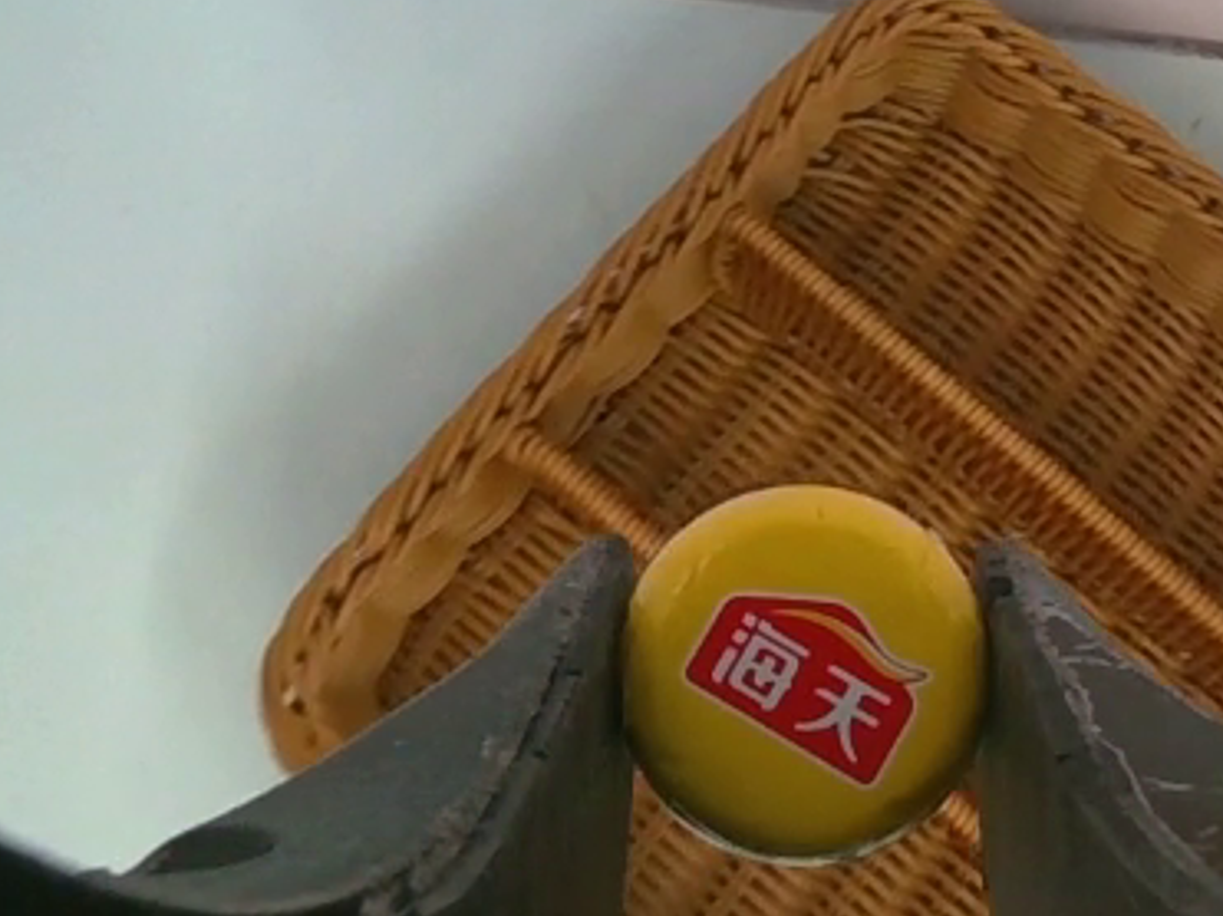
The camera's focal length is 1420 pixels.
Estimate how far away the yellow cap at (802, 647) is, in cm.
12.2
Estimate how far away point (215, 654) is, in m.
0.430
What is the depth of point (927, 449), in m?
0.437
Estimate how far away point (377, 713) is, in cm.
41.1
